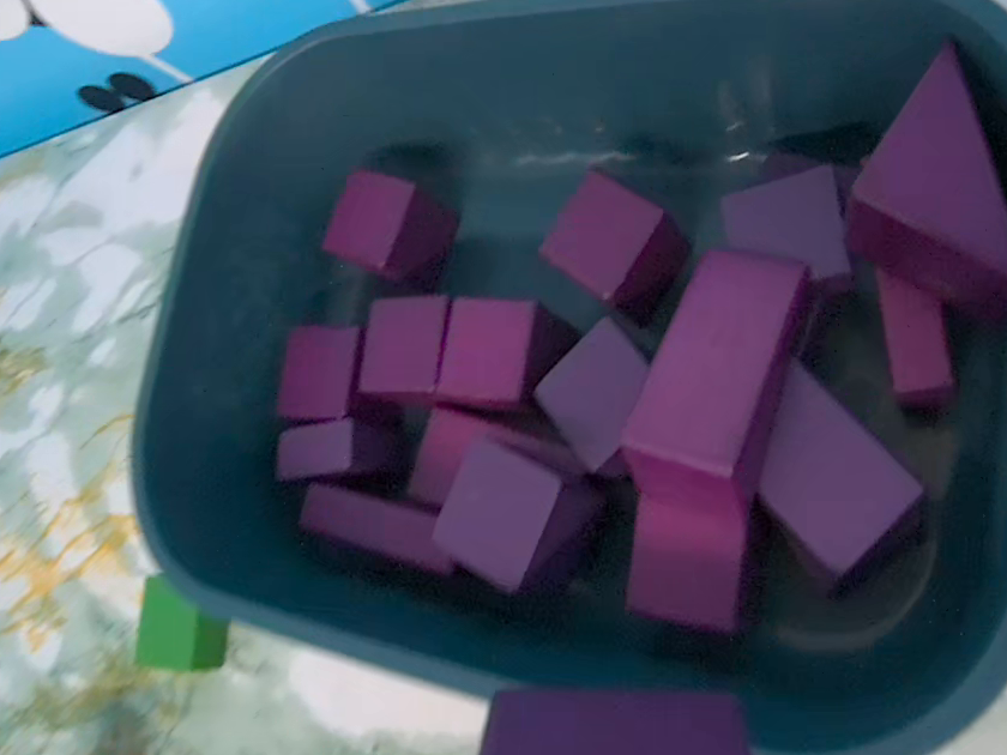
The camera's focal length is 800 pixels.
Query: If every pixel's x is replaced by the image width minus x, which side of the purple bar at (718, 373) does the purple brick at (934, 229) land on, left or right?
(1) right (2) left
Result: (2) left
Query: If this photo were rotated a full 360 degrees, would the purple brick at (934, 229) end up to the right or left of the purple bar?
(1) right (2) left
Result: (1) right
